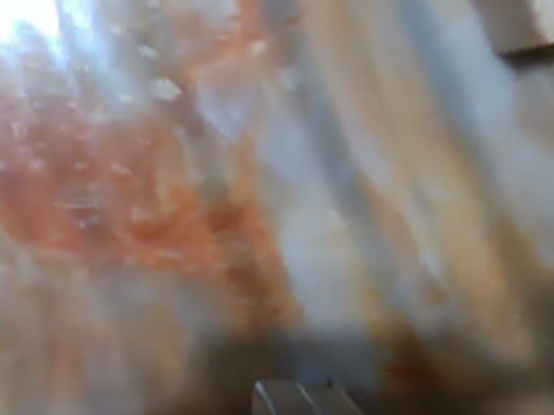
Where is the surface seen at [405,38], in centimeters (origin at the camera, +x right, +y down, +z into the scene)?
(4.5, -6.0, 44.0)

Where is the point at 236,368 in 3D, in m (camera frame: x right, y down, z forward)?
(-0.015, 0.057, 0.438)

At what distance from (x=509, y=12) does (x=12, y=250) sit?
7.41 inches

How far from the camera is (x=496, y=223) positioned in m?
0.449

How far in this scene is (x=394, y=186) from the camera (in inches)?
17.44

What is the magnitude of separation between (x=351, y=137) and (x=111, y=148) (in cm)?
8.6

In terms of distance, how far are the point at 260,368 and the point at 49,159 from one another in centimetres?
10.6

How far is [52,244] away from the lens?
0.425 m

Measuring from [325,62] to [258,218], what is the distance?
0.198ft

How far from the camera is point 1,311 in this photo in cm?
42.4

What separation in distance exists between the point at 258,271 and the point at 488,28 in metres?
0.118

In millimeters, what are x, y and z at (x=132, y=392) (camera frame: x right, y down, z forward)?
(-51, 66, 433)

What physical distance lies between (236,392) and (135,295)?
1.96 inches

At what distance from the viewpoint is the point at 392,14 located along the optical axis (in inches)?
17.29

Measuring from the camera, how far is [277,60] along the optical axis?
0.434 meters

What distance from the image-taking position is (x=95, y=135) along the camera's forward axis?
0.425 meters

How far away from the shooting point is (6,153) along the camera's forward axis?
421 millimetres

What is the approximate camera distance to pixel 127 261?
16.92 inches
